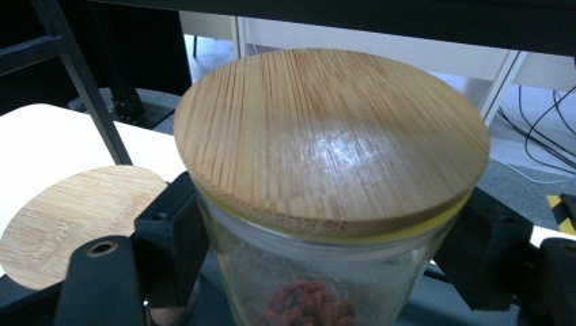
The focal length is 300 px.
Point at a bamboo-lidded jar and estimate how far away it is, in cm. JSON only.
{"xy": [333, 143], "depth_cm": 4.8}
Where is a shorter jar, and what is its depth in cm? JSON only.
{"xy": [266, 272], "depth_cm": 5.1}
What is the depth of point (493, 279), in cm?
7.0
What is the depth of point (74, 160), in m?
0.309
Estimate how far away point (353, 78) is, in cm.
6.8
